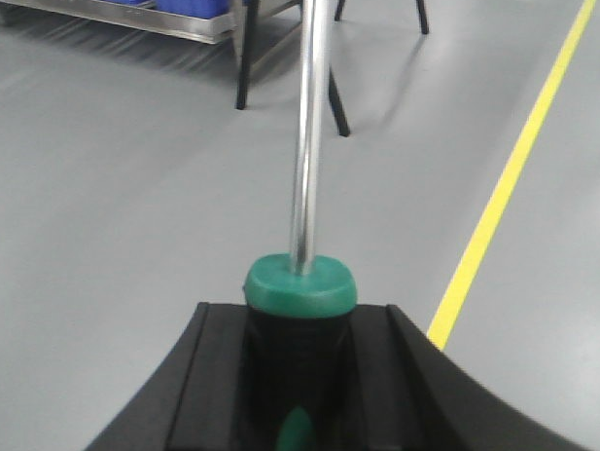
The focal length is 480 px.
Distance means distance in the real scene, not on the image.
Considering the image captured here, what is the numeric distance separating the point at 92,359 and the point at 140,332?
0.455ft

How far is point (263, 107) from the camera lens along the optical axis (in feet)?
7.183

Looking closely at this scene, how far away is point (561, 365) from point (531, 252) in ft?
1.228

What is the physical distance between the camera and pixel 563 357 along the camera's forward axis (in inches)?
49.54

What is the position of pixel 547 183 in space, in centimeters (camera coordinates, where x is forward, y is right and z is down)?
(170.1, 86.8, -14.8)

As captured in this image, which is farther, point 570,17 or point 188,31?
point 570,17

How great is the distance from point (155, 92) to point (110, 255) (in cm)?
105.9

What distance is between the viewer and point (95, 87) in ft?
7.970

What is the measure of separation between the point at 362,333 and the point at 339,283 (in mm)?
13

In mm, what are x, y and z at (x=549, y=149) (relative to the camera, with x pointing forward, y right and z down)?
(1822, 943, -287)

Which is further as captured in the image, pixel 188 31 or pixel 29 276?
pixel 188 31

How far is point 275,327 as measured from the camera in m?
0.097

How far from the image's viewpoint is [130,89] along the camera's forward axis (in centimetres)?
239.5

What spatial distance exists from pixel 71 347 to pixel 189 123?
1112 millimetres

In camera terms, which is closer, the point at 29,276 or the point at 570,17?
the point at 29,276

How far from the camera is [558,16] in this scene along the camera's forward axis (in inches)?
101.15

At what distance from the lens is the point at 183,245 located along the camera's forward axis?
1620 mm

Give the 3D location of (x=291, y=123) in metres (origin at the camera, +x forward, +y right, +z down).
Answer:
(1.939, -0.035, -0.415)

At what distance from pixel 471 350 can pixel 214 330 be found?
1315mm

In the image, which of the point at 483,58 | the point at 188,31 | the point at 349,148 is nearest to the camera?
the point at 349,148

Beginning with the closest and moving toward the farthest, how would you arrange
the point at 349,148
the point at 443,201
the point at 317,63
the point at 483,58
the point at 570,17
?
1. the point at 317,63
2. the point at 443,201
3. the point at 349,148
4. the point at 483,58
5. the point at 570,17

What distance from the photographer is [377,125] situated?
2.016 meters

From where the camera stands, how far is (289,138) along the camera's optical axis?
1.978 meters
